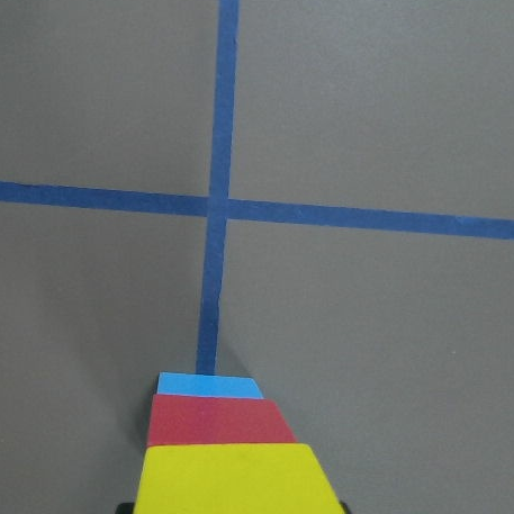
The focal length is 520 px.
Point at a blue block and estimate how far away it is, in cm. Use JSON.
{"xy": [173, 384], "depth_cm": 25.0}
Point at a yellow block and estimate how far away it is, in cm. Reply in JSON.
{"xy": [198, 479], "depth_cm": 14.5}
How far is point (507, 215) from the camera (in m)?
0.267
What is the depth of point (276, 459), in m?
0.154
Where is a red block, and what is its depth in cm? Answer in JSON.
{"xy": [183, 418], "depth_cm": 19.2}
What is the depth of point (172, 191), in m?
0.263
